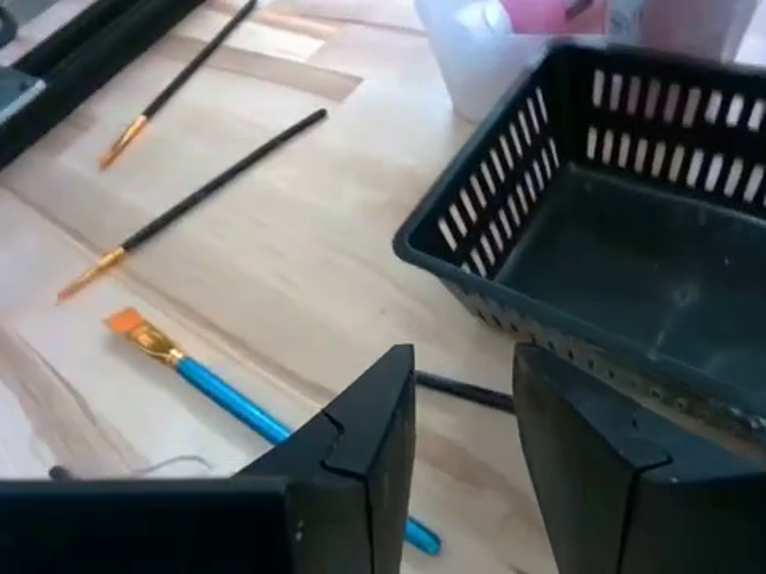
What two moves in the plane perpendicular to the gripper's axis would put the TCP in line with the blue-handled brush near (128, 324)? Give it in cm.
left 15.3cm / down 4.7cm
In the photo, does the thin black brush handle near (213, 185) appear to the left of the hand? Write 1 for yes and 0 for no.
1
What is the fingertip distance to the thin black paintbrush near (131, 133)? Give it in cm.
33.1cm
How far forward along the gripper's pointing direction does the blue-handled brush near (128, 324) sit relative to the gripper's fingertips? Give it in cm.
12.9cm
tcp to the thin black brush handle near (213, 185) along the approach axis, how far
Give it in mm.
195mm
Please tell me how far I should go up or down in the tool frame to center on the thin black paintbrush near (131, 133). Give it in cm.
up 3.2cm
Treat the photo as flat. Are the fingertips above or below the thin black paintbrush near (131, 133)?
below
